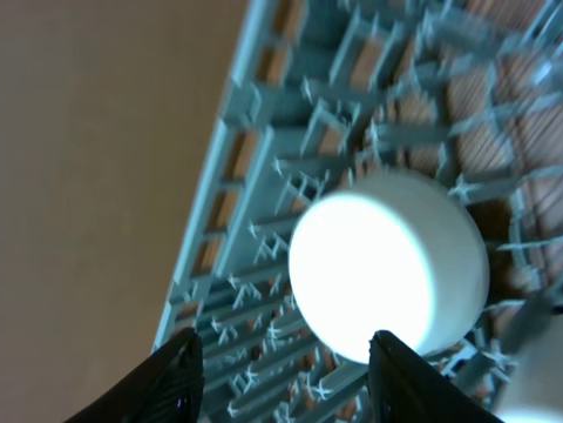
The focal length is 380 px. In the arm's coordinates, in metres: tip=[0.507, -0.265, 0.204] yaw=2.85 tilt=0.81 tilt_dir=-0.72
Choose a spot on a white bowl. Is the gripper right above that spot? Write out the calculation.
White bowl: at (389, 259)
Going straight down, the gripper lands at: (471, 254)
Error right in the image: about -0.026 m
Error up in the image: about 0.000 m
Image right, in the arm's axes = (cos(yaw), sin(yaw)) = (cos(2.85), sin(2.85)) = (-0.958, 0.287)
Image up, in the arm's axes = (-sin(yaw), cos(yaw)) = (-0.287, -0.958)
Move = error right * image right + error up * image up = -0.026 * (-0.958, 0.287) + 0.000 * (-0.287, -0.958) = (0.025, -0.007) m
Goal = tip + move = (0.507, -0.265) + (0.025, -0.007) = (0.532, -0.272) m
Length of the move = sqrt(0.025^2 + (-0.007)^2) = 0.026 m
Lined up (within 0.02 m)? 0.026 >= 0.02, so no
